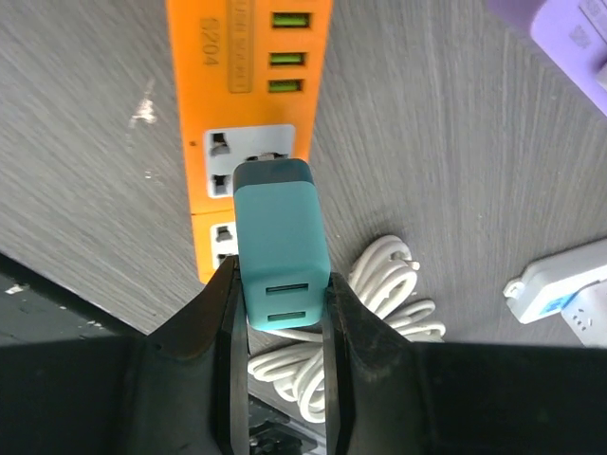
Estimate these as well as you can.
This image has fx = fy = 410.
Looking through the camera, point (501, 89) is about 21.5cm away.
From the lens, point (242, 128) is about 14.7cm away.
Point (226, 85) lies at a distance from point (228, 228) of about 7.1cm.
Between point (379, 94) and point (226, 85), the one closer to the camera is point (226, 85).
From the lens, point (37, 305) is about 22.8cm away.
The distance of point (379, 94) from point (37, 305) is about 21.7cm.
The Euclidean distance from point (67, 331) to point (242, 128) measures 19.3cm.
